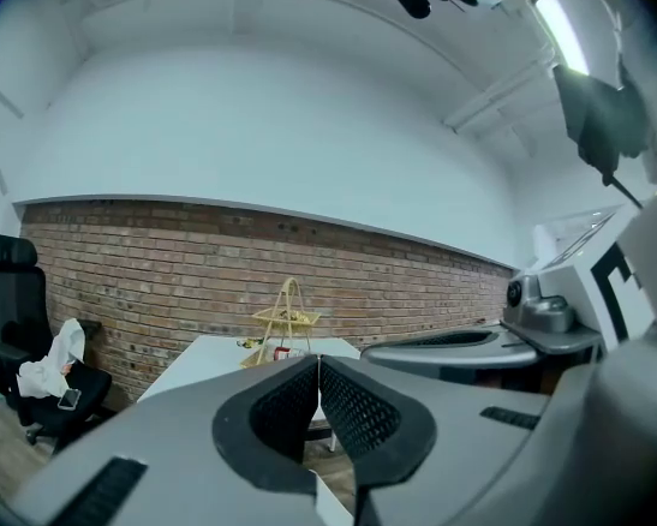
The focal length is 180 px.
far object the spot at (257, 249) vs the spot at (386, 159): spot at (386, 159)
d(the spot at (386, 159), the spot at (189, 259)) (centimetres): 131
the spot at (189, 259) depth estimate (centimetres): 77
